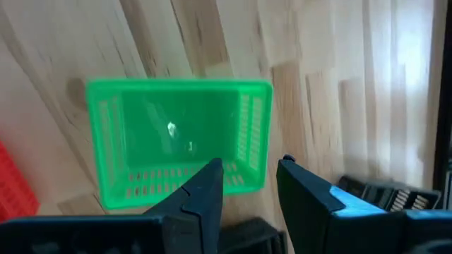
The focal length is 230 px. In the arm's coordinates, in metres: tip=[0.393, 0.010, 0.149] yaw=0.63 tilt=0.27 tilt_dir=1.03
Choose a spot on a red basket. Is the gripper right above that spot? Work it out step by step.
Red basket: pixel (19, 204)
Going straight down, the gripper lands at: (205, 109)
Error right in the picture ~ -0.165 m
Error up in the picture ~ -0.067 m
Picture right, in the arm's axes = (cos(yaw), sin(yaw)) = (cos(0.63), sin(0.63)) = (0.808, 0.589)
Picture up, in the arm's axes = (-sin(yaw), cos(yaw)) = (-0.589, 0.808)
Move = error right * picture right + error up * picture up = -0.165 * (0.808, 0.589) + (-0.067) * (-0.589, 0.808) = (-0.094, -0.151) m
Target = tip + move = (0.393, 0.010) + (-0.094, -0.151) = (0.299, -0.141) m
Distance to move = sqrt((-0.094)**2 + (-0.151)**2) = 0.178 m
Lined up (within 0.02 m)? 0.178 >= 0.02, so no
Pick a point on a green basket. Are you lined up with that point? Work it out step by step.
Green basket: pixel (170, 123)
Going straight down, the gripper lands at: (205, 109)
Error right in the picture ~ -0.039 m
Error up in the picture ~ -0.014 m
Picture right, in the arm's axes = (cos(yaw), sin(yaw)) = (cos(0.63), sin(0.63)) = (0.808, 0.589)
Picture up, in the arm's axes = (-sin(yaw), cos(yaw)) = (-0.589, 0.808)
Move = error right * picture right + error up * picture up = -0.039 * (0.808, 0.589) + (-0.014) * (-0.589, 0.808) = (-0.023, -0.034) m
Target = tip + move = (0.393, 0.010) + (-0.023, -0.034) = (0.370, -0.024) m
Distance to move = sqrt((-0.023)**2 + (-0.034)**2) = 0.041 m
Lined up (within 0.02 m)? 0.041 >= 0.02, so no
